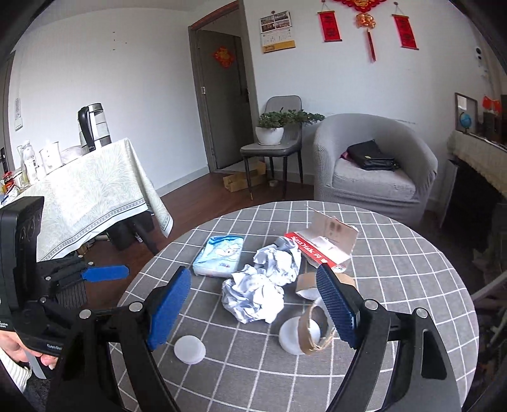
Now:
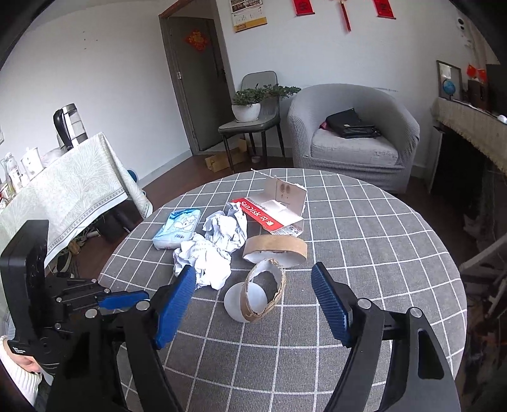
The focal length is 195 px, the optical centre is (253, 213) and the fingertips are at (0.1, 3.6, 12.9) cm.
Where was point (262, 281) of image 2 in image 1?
[315, 316]
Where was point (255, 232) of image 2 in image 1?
[304, 267]
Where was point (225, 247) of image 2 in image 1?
[278, 282]
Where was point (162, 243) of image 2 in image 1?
[204, 270]
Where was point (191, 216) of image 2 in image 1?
[234, 244]
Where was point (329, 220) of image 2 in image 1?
[368, 258]
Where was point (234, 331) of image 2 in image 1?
[288, 363]
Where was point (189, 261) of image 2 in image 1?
[244, 294]
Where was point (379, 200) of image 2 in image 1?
[409, 239]
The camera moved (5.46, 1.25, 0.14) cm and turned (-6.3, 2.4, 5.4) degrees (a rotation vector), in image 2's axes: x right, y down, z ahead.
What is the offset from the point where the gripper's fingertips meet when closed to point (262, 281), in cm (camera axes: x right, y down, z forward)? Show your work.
In image 1: (315, 316)
Lens distortion: too large to triangulate
Depth by eye ≈ 18.9 cm
Right of the camera ≈ 0.9 cm
Down from the camera ≈ 6.9 cm
From the fingertips = (right, down, depth) − fingertips = (0.9, 6.9, 18.9) − (0.1, 3.6, 12.9) = (0.8, 3.3, 6.0) cm
Between the fingers? no
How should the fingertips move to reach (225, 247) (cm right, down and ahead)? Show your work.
In image 1: (278, 282)
Lens distortion: small
Without the rotation = (278, 282) rotated by (6.3, -2.4, -5.4) degrees = (274, 256)
Disparity in x = 274 − 225 = 49 px
Pixels from centre = 274 − 253 = 21 px
Depth = (focal length × move right − pixels from centre × move ahead) / disparity = (195 × 5.46 − 21 × 0.14) / 49 = (1064.7 − 2.94) / 49 = 1061.76 / 49 = 21.7 cm
Right of the camera = (x − centre x) × depth / focal length = (225 − 253) × 21.7 / 195 = -3.1 cm
Down from the camera = (y − centre y) × depth / focal length = (247 − 213) × 21.7 / 195 = 3.8 cm
From the fingertips = (right, down, depth) − fingertips = (-3.1, 3.8, 21.7) − (0.1, 3.6, 12.9) = (-3.2, 0.2, 8.8) cm
Between the fingers? no
